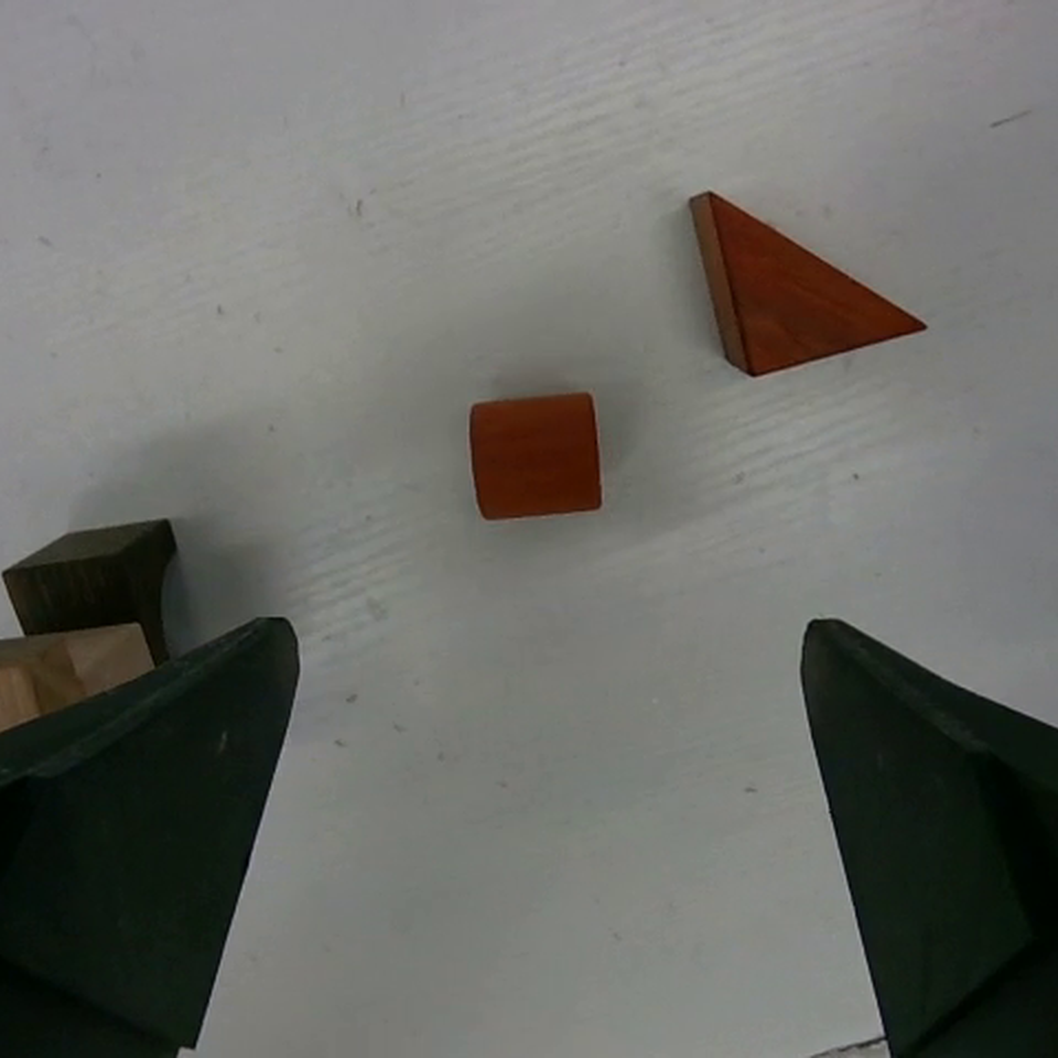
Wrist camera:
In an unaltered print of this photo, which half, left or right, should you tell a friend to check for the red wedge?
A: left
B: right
B: right
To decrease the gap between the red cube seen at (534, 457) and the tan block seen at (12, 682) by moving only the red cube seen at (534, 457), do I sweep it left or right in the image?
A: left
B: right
A: left
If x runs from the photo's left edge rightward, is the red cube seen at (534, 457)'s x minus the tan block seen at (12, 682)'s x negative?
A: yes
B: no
B: no
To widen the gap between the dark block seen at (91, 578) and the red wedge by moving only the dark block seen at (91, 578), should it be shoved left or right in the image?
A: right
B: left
B: left
